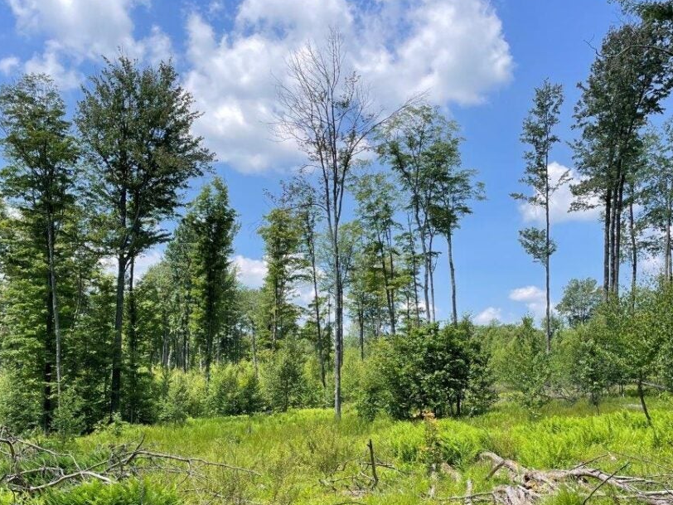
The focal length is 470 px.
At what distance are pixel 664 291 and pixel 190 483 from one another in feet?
50.2

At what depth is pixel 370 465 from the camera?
7.41 metres

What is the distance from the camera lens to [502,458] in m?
6.85

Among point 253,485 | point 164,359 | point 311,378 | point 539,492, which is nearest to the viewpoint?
point 539,492

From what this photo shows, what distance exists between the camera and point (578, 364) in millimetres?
14039

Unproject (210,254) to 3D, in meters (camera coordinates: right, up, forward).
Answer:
(-6.03, -0.12, 22.83)

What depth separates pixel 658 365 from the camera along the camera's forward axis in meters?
10.2

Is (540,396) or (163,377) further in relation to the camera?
(163,377)

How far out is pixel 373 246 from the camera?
29077mm

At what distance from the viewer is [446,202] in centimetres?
2410

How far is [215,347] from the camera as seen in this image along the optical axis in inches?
1645

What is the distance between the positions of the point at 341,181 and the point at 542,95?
42.0 feet

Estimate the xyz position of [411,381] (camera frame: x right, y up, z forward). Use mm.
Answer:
(2235, -3842, 13948)

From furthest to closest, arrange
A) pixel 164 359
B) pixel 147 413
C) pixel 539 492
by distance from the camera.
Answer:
pixel 164 359 → pixel 147 413 → pixel 539 492

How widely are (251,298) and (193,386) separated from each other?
23.9m

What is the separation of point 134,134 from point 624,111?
18991mm

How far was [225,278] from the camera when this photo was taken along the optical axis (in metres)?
23.8

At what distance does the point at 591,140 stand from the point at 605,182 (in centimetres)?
223

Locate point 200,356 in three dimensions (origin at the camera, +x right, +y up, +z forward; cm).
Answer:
(-1071, -822, 3737)

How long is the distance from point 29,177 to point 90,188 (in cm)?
184

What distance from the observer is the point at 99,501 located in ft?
11.5

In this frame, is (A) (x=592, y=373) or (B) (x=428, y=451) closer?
(B) (x=428, y=451)
